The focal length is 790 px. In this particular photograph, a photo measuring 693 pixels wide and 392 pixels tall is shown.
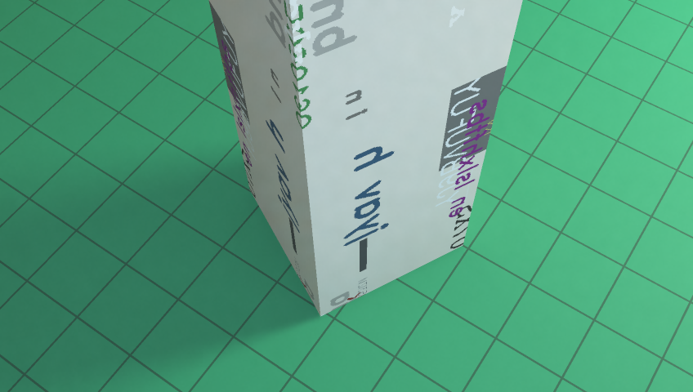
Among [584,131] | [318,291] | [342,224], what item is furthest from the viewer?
[584,131]

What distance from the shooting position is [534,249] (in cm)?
33.1

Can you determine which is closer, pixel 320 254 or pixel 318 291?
pixel 320 254

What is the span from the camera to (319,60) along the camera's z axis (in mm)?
189

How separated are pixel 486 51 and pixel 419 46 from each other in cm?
2.7

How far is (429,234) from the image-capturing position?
305 millimetres

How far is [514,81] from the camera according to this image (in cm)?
37.9

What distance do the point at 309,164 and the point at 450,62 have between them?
1.92 inches

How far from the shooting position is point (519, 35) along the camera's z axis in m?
0.39

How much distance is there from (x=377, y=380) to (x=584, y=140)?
14.9cm

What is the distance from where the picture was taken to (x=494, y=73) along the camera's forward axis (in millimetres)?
234

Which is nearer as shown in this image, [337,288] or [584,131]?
[337,288]

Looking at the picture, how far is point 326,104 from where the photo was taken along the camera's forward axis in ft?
0.67

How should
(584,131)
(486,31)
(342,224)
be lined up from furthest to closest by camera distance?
(584,131) > (342,224) > (486,31)

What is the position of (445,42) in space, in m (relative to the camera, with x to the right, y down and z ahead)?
(0.026, -0.041, 0.209)

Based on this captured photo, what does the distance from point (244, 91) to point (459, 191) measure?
8.6 cm

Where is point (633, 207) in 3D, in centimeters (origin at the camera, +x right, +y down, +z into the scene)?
(12.4, 0.5, 34.1)

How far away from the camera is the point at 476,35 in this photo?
0.703 feet

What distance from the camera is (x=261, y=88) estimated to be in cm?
23.4

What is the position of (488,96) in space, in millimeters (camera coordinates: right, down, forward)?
(44, -31, 244)

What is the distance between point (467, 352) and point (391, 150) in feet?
0.35

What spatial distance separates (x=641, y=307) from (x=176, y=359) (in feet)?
0.61

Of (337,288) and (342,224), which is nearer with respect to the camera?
(342,224)
